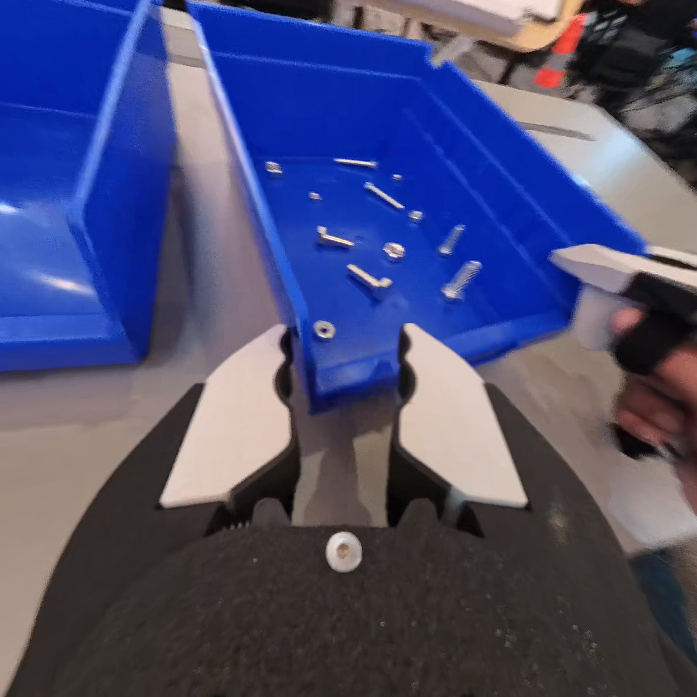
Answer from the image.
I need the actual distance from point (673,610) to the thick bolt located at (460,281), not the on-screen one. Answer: 34.5 centimeters
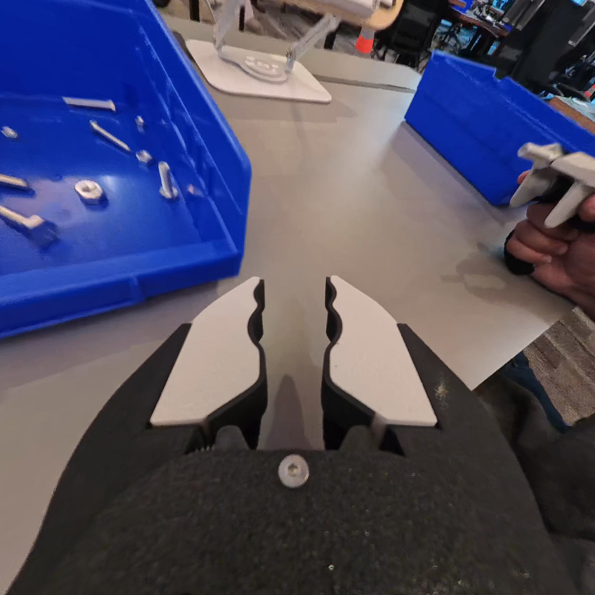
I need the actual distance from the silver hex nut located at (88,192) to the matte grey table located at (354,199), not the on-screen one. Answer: 27.4 centimeters
